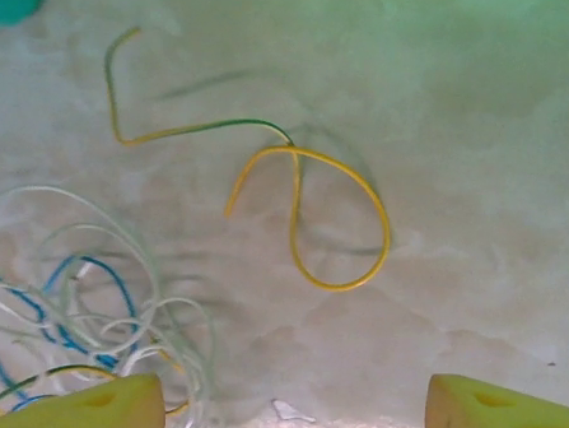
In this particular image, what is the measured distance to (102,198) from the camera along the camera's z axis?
206mm

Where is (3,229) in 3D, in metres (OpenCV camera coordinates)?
(-0.132, 0.007, 0.235)

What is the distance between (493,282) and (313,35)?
94 millimetres

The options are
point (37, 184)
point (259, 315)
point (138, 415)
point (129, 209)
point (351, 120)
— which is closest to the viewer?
point (138, 415)

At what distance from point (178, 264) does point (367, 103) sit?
0.304ft

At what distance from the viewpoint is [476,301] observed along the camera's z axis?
0.146 m

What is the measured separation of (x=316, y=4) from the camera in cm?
16.0

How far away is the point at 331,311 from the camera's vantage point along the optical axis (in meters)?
0.167

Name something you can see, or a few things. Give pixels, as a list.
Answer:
- yellow strand [318,218]

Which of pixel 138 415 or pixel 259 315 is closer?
pixel 138 415

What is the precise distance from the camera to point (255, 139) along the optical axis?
6.82 inches

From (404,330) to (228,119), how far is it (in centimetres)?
9.3

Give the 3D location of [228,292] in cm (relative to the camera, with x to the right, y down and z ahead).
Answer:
(-2.0, 2.9, 18.3)

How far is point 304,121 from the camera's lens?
16.5 centimetres

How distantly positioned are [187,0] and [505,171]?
0.407 ft

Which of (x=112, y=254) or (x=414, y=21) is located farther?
(x=112, y=254)

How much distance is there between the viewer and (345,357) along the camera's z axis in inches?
6.53

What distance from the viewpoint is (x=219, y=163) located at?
18.0cm
